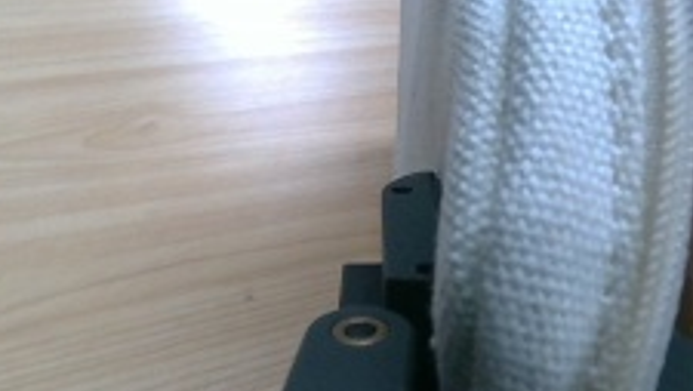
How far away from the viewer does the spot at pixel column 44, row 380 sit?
Close to 195 millimeters.

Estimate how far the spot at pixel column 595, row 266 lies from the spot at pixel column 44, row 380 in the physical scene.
roughly 177 millimeters

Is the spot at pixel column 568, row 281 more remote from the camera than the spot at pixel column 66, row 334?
No.

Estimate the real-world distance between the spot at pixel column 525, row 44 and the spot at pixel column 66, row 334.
Best guess: 181 millimeters.

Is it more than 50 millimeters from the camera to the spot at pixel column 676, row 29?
Yes.

